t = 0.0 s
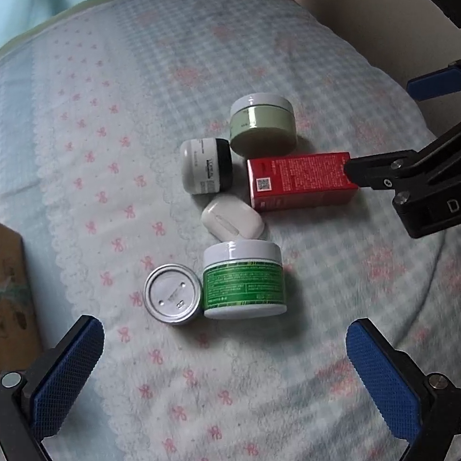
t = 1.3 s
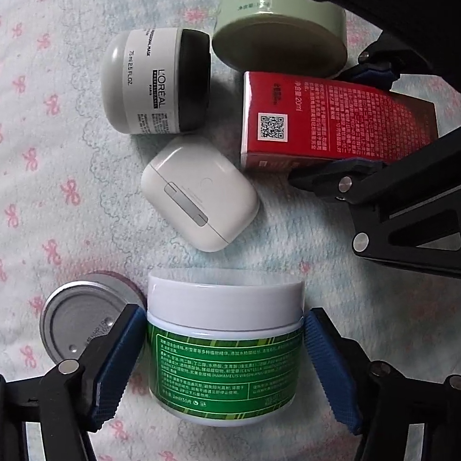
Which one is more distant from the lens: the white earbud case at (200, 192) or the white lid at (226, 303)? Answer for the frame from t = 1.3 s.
white earbud case
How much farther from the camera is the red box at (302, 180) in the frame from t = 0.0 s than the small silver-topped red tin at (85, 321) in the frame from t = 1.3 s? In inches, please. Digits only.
5.4
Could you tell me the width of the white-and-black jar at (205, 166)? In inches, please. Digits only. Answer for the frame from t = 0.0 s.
1.8
